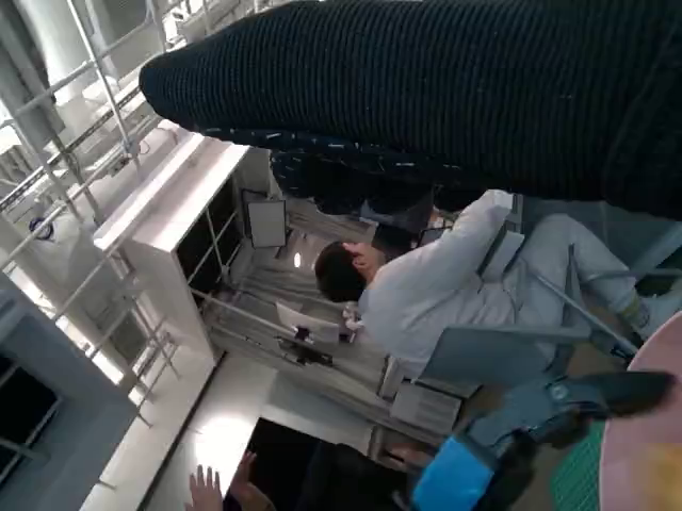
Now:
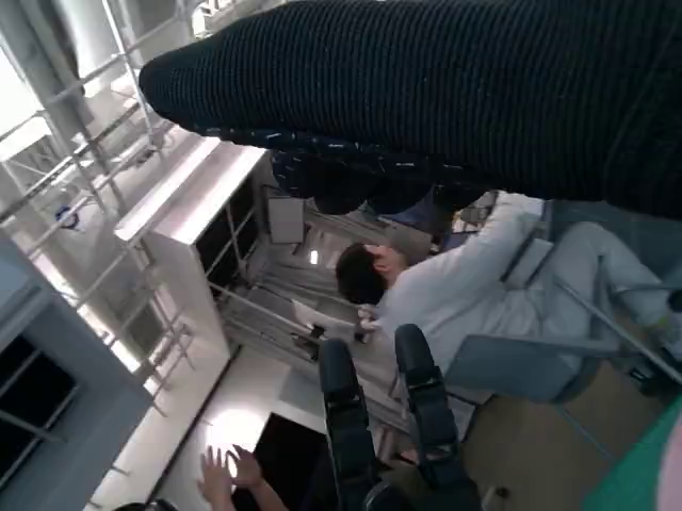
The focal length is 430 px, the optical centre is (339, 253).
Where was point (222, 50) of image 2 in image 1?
on the gripper
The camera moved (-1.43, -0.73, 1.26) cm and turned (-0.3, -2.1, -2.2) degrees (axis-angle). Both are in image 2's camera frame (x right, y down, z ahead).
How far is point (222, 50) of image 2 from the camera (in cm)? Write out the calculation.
Same point in image 1: it moves with the camera, so can't triangulate
Depth by eye ≈ 8.2 cm
